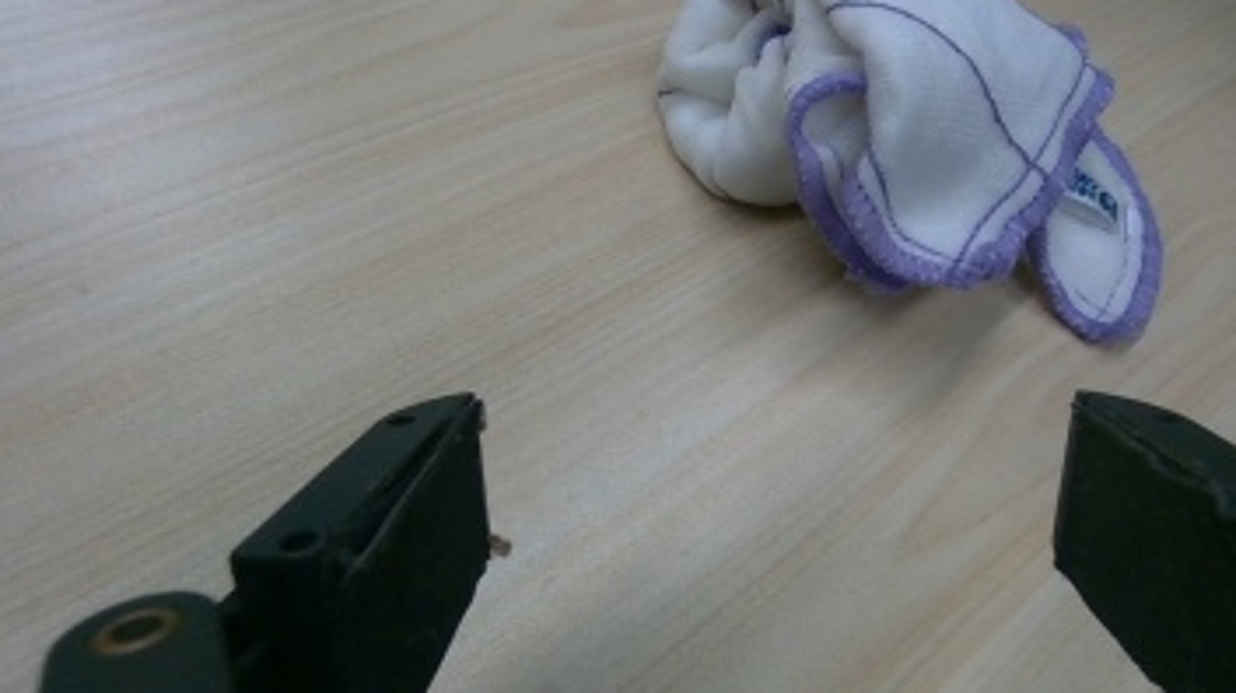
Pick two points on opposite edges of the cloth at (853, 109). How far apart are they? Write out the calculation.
Physical size: about 14.1 cm
Opposite edges: (664, 65), (1132, 175)
Size in the image = sqrt((1132 - 664)^2 + (175 - 65)^2) = 481 px
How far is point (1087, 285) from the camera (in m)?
0.198
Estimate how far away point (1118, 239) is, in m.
0.210
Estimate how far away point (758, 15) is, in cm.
19.6
